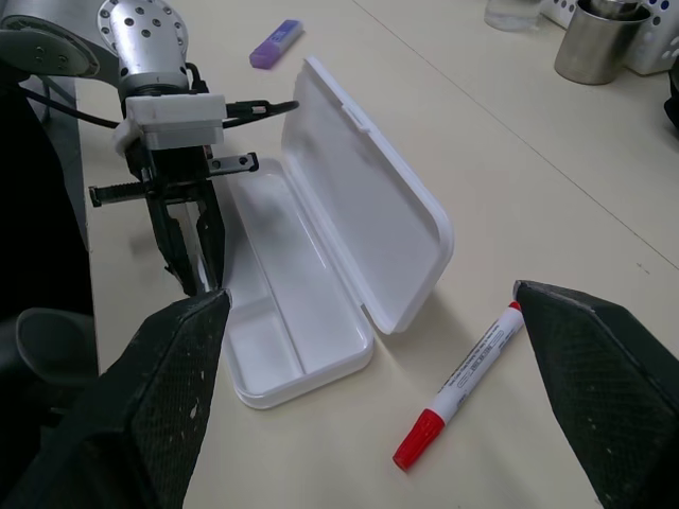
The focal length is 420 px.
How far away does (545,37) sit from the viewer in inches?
19.96

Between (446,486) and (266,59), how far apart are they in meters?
0.440

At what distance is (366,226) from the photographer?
0.262m

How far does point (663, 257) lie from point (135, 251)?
1.256ft

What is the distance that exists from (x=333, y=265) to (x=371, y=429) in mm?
111

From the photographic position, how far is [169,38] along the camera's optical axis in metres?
0.276

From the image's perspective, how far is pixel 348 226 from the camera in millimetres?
286

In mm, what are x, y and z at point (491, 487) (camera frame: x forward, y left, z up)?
(207, -77, -115)

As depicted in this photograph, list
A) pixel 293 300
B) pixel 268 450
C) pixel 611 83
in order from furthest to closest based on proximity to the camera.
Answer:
1. pixel 611 83
2. pixel 293 300
3. pixel 268 450

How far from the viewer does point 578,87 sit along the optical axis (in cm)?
43.8

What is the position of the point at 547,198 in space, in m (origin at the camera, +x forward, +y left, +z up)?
(0.335, -0.170, 0.046)

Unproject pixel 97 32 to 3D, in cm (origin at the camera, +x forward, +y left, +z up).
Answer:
(26.5, 15.3, 14.4)

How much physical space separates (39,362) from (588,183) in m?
0.501

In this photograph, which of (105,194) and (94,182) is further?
(94,182)

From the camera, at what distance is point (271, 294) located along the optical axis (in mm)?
276

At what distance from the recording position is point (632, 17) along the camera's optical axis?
39.7 centimetres

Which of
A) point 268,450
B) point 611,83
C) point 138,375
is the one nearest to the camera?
point 138,375

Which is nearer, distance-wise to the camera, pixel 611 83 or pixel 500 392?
pixel 500 392

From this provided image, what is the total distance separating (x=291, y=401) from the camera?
0.234 m

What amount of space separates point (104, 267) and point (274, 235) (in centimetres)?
12.2

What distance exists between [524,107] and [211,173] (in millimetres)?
321

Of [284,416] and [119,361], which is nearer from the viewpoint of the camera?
[119,361]

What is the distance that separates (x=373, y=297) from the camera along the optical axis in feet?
0.864
